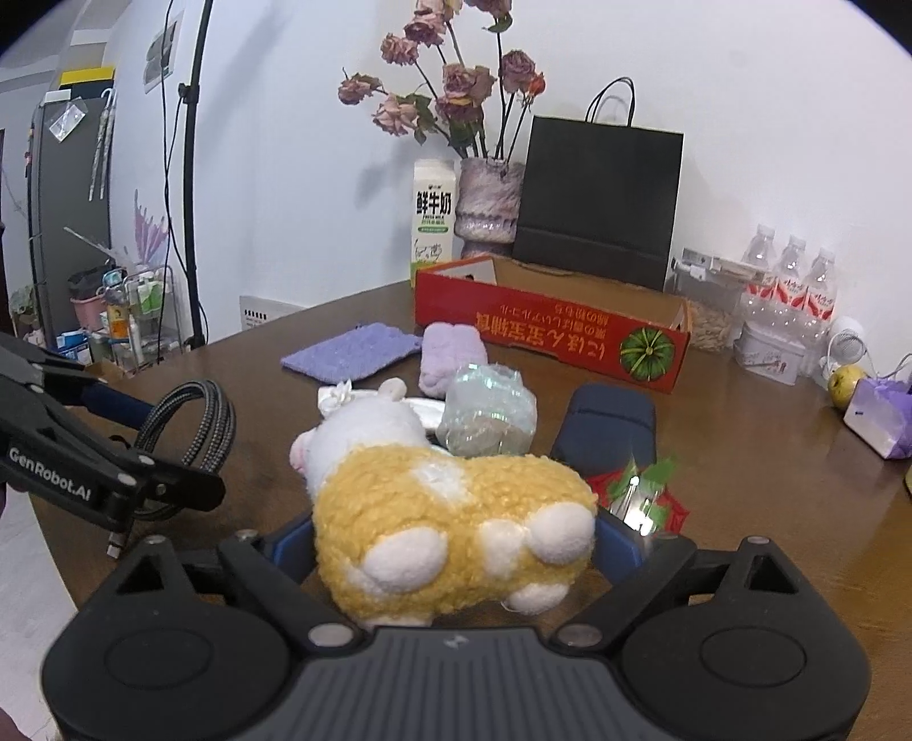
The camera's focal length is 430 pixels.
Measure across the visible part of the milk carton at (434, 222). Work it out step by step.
Actual size ≈ 6.9 cm
Endpoints: (412, 222), (454, 222)
Apparent size = 454 − 412 = 42 px
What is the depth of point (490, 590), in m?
0.113
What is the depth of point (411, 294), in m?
0.672
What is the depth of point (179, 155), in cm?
115.6
